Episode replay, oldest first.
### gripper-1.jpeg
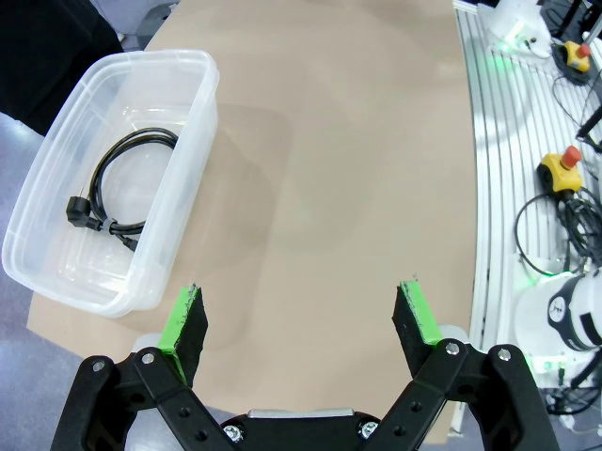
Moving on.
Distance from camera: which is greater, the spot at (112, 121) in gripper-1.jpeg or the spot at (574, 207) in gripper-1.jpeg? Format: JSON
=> {"result": "spot at (574, 207) in gripper-1.jpeg"}
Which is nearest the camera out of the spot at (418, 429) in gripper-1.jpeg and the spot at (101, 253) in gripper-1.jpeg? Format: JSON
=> {"result": "spot at (418, 429) in gripper-1.jpeg"}
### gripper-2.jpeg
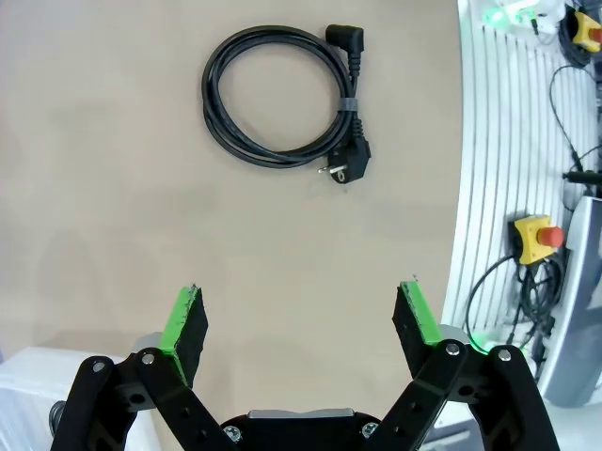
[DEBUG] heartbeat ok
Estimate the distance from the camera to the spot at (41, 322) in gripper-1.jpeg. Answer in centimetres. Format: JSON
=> {"result_cm": 38.1}
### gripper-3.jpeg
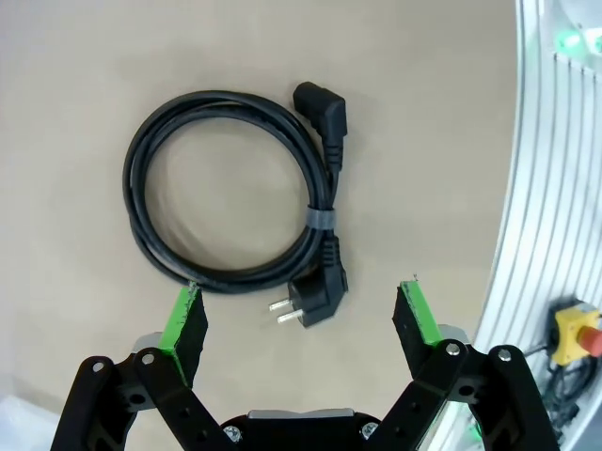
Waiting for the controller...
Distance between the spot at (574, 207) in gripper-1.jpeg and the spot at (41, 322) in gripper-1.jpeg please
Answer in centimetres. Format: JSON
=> {"result_cm": 98.4}
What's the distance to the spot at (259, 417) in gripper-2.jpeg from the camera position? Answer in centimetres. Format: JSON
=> {"result_cm": 7.9}
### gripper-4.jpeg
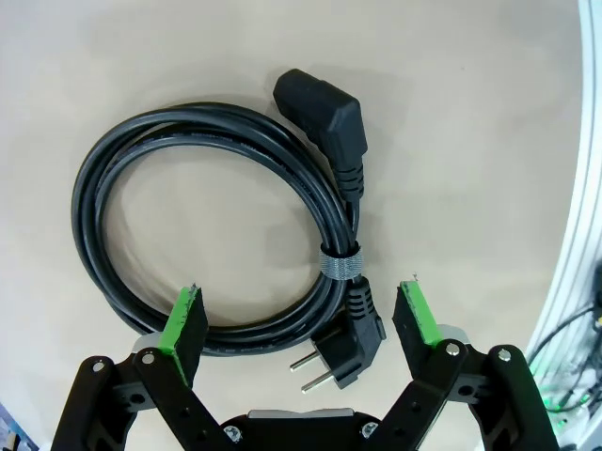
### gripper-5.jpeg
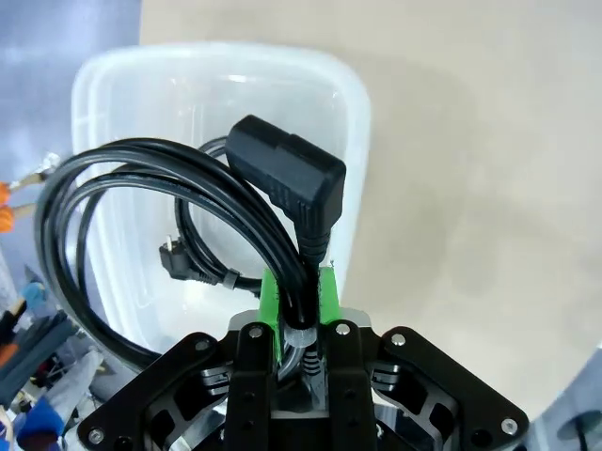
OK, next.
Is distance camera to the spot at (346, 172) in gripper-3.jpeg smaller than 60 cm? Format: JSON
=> {"result": true}
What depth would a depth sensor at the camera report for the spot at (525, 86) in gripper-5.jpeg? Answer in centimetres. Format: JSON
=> {"result_cm": 21.6}
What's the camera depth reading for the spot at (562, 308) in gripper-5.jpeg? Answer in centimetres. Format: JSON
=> {"result_cm": 28.9}
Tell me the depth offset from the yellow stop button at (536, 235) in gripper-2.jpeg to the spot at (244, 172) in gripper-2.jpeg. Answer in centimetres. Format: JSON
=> {"result_cm": -18.2}
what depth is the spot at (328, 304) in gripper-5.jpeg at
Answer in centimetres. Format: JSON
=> {"result_cm": 12.5}
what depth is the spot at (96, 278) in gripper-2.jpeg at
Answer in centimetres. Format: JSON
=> {"result_cm": 32.6}
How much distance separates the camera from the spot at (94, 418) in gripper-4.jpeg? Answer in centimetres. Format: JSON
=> {"result_cm": 7.2}
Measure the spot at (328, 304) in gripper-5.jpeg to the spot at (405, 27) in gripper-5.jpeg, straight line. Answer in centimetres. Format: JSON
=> {"result_cm": 22.5}
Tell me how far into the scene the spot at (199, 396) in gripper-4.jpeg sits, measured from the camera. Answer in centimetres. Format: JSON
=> {"result_cm": 23.0}
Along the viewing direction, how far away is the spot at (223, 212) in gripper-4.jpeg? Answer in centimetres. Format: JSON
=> {"result_cm": 17.0}
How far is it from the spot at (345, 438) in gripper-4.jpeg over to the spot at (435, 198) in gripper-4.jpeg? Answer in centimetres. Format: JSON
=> {"result_cm": 12.7}
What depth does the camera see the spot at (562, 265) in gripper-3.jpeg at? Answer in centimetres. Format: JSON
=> {"result_cm": 40.3}
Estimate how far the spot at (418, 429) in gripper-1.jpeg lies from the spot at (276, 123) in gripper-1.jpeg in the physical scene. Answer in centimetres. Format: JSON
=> {"result_cm": 45.6}
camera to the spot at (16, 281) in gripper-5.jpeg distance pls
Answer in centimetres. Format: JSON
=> {"result_cm": 248.9}
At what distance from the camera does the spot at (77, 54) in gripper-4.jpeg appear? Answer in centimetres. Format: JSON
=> {"result_cm": 13.5}
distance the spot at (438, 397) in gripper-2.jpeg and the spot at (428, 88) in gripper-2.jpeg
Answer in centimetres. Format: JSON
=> {"result_cm": 35.7}
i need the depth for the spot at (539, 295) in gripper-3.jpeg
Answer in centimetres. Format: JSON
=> {"result_cm": 41.5}
